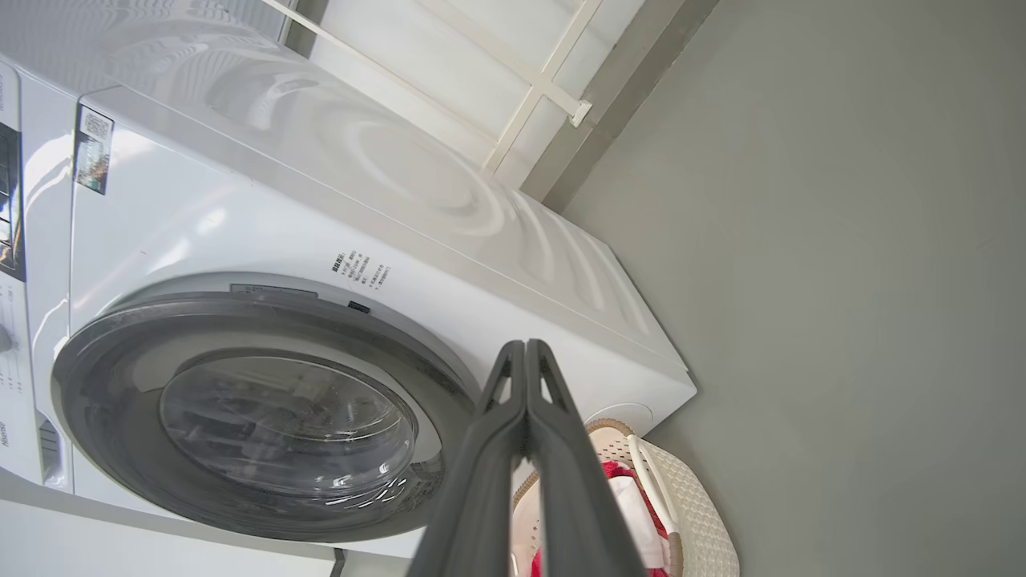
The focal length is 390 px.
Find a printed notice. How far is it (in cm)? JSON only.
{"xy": [357, 265], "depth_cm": 38.1}
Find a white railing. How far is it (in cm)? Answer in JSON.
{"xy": [535, 77], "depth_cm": 106.7}
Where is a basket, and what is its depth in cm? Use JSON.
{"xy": [703, 555], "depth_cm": 35.1}
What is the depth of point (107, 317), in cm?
33.6
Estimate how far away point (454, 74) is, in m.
1.099
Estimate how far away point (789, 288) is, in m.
0.524
